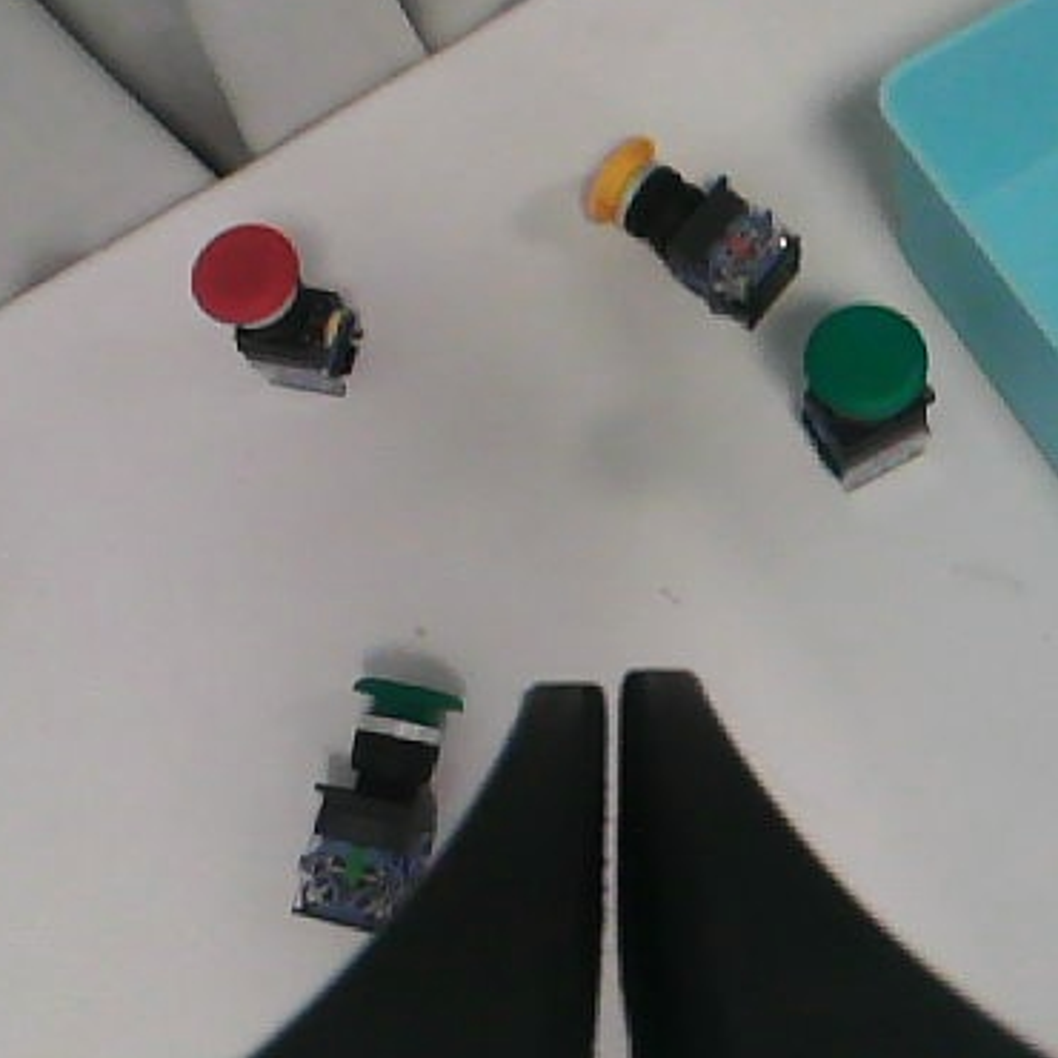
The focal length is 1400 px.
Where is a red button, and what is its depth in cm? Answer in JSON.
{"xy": [244, 273], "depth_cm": 48.5}
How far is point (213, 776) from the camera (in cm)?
49.7
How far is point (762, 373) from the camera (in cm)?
52.2
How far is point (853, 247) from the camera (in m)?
0.53
